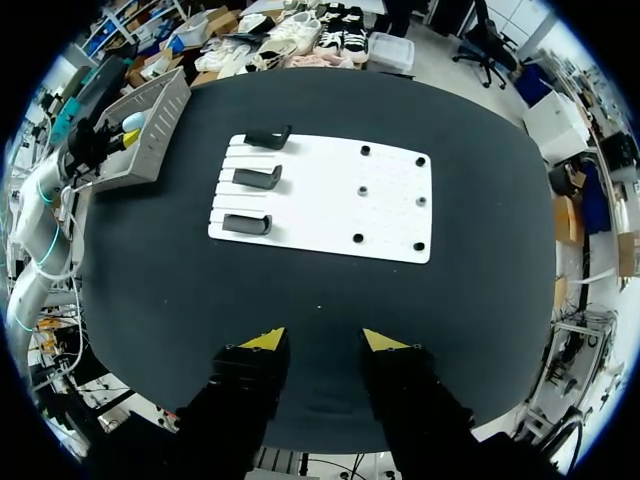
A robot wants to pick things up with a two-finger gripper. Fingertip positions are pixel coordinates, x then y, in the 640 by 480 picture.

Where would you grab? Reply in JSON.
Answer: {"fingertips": [[258, 197], [263, 167]]}

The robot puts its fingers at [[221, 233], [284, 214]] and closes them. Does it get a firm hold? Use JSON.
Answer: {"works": true}

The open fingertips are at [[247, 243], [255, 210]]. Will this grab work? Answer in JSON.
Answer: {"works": true}

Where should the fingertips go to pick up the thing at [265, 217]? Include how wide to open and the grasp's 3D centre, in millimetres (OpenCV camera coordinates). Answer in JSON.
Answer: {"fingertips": [[249, 243], [254, 210]], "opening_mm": 43, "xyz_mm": [-91, -30, 253]}

